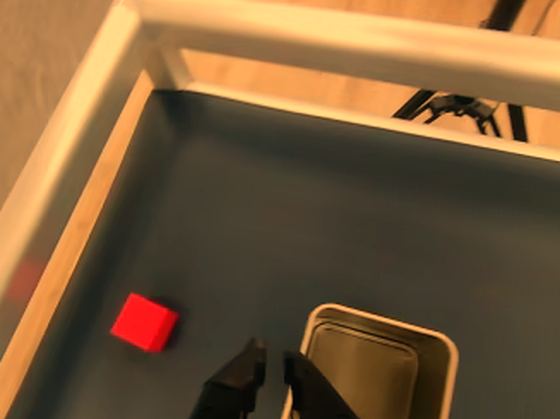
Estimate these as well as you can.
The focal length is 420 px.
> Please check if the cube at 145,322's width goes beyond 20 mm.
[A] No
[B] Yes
[B] Yes
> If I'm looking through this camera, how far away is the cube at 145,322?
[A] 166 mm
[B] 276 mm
[B] 276 mm
